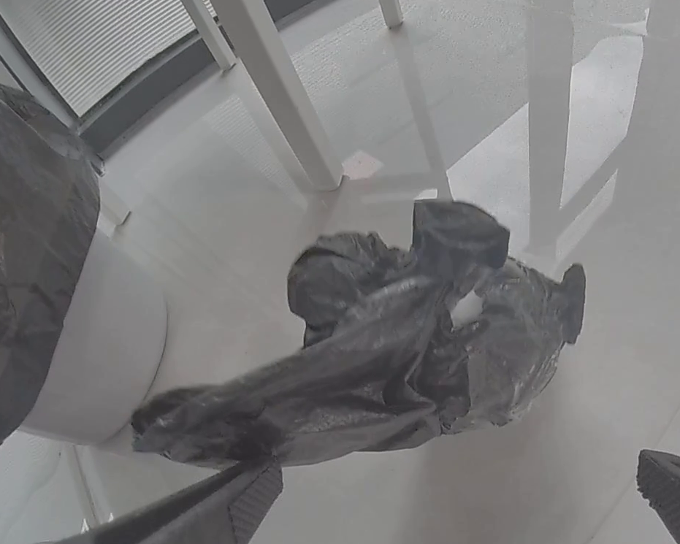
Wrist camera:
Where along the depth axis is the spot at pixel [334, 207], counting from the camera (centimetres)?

The spot at pixel [334, 207] sits about 35.4 centimetres away.

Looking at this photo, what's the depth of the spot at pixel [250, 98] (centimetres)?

Roughly 56.2 centimetres.

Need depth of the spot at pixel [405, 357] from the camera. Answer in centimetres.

Depth: 9.0 centimetres.

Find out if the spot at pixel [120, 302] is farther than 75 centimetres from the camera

No.

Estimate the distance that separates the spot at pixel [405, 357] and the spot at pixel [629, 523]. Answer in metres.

Roughly 0.179 metres.

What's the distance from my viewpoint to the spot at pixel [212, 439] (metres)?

0.086 metres.

